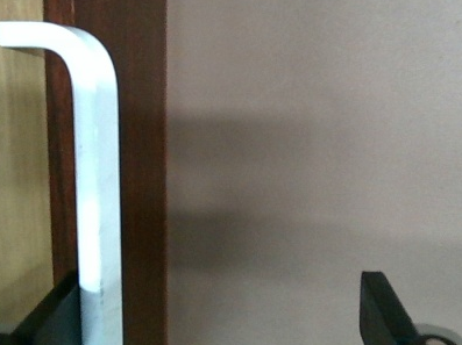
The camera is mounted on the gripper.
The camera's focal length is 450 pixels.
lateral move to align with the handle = Left 3.9 cm
